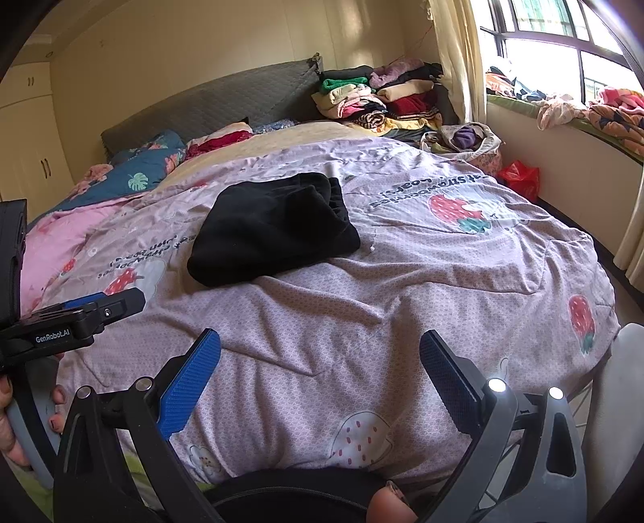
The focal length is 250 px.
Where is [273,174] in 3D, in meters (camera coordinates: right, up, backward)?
(-0.124, 0.241, -0.627)

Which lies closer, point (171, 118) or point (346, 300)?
point (346, 300)

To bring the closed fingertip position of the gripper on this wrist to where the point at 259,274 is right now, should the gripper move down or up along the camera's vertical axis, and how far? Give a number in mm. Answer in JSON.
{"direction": "up", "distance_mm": 25}

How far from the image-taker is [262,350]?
0.677 feet

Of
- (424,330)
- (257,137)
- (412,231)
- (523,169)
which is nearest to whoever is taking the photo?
(424,330)

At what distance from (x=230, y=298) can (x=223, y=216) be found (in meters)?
0.110

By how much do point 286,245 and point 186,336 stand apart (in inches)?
5.75

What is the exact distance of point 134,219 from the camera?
573 mm

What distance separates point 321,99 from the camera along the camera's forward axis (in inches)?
64.13

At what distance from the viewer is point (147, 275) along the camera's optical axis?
0.336 m

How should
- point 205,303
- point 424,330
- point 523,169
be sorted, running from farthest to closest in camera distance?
1. point 523,169
2. point 205,303
3. point 424,330

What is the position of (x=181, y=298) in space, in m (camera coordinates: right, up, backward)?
(-0.172, -0.042, -0.271)

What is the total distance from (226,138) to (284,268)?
1697 millimetres

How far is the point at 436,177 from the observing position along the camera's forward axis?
0.449 m

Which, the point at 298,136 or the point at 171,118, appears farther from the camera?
the point at 171,118

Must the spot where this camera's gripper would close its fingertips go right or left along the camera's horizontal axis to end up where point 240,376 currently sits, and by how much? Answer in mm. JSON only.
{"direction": "left", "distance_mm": 69}

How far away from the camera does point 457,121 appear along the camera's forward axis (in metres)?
1.389

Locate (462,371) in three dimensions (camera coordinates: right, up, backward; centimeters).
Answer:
(5.0, -3.8, -7.1)

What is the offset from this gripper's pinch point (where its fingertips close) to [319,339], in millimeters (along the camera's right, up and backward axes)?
(-2, -29, -80)

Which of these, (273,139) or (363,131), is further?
(363,131)

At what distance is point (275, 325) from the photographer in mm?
225

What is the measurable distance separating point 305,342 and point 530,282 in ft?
0.820

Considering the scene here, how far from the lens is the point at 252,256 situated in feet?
0.861

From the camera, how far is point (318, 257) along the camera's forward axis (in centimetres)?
27.8

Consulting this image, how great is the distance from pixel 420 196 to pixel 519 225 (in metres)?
0.178

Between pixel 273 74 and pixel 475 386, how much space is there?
7.591 feet

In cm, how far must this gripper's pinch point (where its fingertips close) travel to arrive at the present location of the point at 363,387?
8.2
